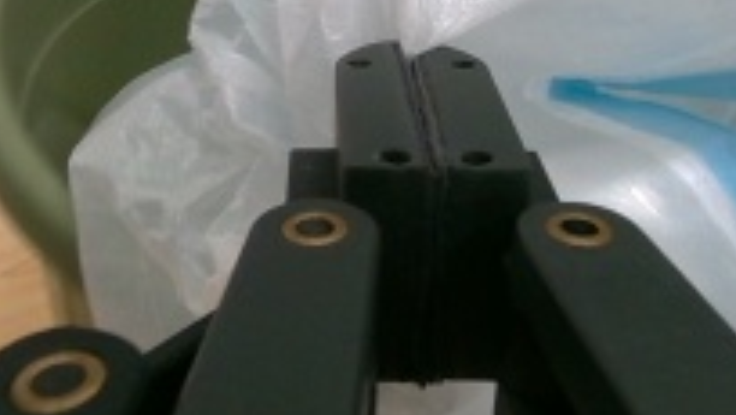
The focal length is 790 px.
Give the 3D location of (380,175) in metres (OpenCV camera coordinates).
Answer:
(0.001, -0.004, 0.087)

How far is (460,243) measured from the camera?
3.51 inches

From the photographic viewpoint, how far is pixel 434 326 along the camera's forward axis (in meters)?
0.094

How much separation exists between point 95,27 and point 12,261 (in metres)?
0.172

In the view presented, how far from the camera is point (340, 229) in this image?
0.251 feet

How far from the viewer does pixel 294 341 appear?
62 millimetres

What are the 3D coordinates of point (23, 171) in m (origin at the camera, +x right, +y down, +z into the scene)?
(-0.063, -0.007, 0.141)

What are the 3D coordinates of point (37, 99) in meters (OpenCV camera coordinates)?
(-0.088, -0.029, 0.205)

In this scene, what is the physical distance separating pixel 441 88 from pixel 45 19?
14.6 centimetres

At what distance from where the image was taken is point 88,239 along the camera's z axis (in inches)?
5.36

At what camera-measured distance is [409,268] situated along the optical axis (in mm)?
90

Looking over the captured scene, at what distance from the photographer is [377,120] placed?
9.6 cm

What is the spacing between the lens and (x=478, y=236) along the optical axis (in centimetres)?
8.9

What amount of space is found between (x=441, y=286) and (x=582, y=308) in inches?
1.04

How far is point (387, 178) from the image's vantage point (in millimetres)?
87
